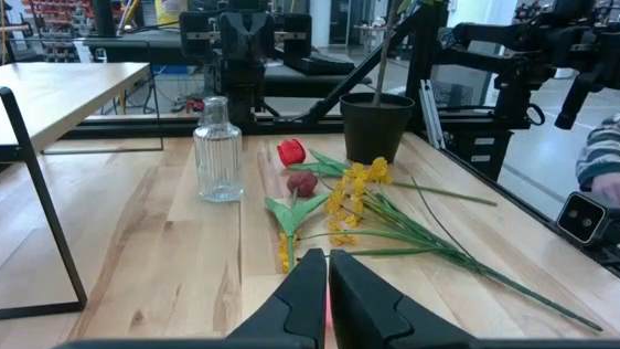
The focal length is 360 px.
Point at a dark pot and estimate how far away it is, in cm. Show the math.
Position in the image: (374, 125)
Endpoints: (344, 128), (405, 128)
Span in pixels = 405 − 344 = 61 px
Actual span ≈ 10.6 cm
Depth = focal length × actual span / span in pixels = 360 × 10.6 / 61 = 62.6 cm
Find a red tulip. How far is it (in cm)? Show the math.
Position in the image: (303, 180)
Endpoints: (287, 184), (316, 184)
Span in pixels = 316 − 287 = 29 px
Actual span ≈ 4.3 cm
Depth = focal length × actual span / span in pixels = 360 × 4.3 / 29 = 53.4 cm
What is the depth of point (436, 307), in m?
0.34
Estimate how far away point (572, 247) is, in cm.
43.2
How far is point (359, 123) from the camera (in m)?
0.62
